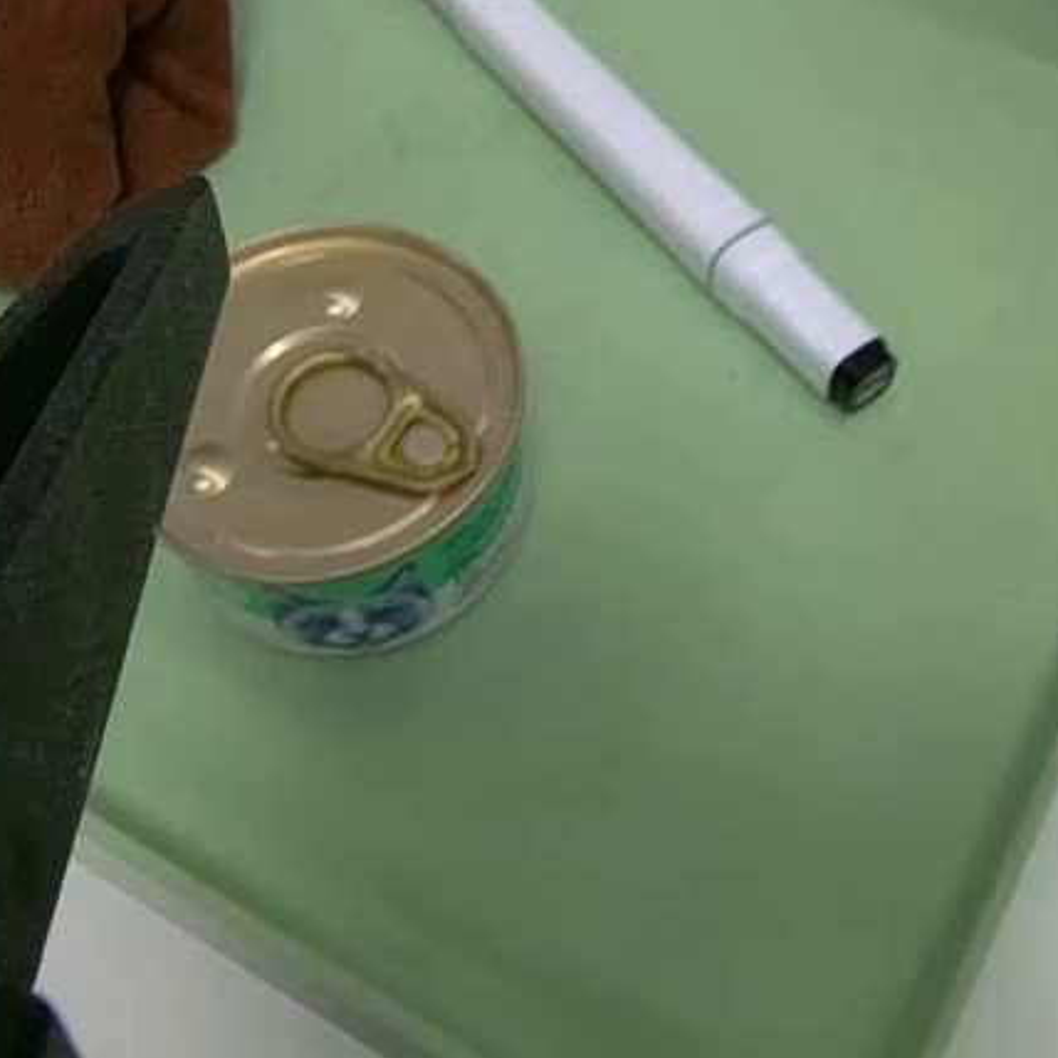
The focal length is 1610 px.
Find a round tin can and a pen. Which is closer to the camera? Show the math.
Round tin can: at (344, 505), depth ≈ 24.7 cm
Pen: at (651, 171), depth ≈ 30.9 cm
Comparison: 24.7 < 30.9
Closer: round tin can
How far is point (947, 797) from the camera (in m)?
0.25
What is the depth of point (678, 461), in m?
0.29
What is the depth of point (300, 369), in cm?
26.0
